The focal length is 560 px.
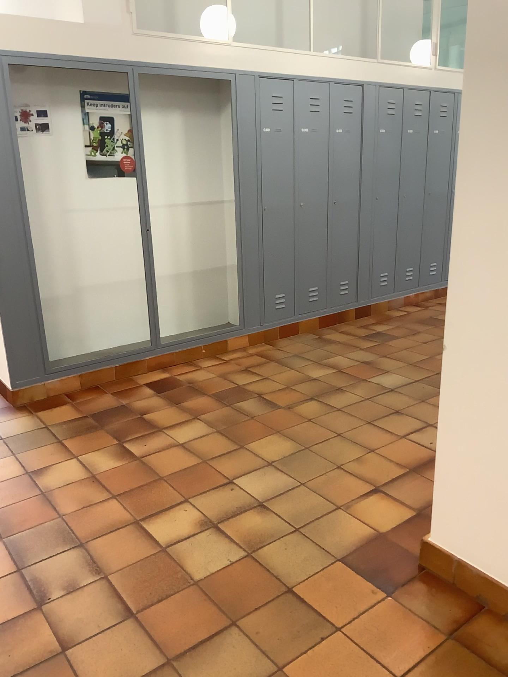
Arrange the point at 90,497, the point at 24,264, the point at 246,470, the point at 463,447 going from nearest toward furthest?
the point at 463,447
the point at 90,497
the point at 246,470
the point at 24,264

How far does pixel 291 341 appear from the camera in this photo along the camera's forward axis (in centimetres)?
488

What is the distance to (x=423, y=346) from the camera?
4.58 meters

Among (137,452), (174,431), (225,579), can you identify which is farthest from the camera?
(174,431)

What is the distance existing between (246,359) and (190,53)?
228cm

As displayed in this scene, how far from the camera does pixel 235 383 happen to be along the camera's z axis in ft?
13.1

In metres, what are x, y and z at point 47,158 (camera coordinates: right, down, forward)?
(-1.44, -1.21, 3.94)

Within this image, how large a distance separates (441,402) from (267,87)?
133 inches

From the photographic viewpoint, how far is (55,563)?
2225 mm

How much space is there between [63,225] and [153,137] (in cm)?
97

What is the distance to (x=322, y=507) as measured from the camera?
8.33 ft

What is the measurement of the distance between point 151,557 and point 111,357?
93.4 inches

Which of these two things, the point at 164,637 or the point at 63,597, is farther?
the point at 63,597

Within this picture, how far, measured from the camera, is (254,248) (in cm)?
474

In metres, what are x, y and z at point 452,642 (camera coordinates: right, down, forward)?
(0.64, 1.00, 1.80)

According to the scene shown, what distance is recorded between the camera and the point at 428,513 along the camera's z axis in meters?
2.43

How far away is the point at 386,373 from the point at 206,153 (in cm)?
233

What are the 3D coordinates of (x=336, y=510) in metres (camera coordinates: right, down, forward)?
(0.37, 0.80, 2.52)

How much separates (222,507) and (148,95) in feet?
10.3

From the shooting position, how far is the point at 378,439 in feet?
10.3

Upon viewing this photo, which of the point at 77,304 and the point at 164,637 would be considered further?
the point at 77,304

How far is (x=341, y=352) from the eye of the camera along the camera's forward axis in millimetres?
4582

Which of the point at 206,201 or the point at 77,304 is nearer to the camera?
the point at 77,304
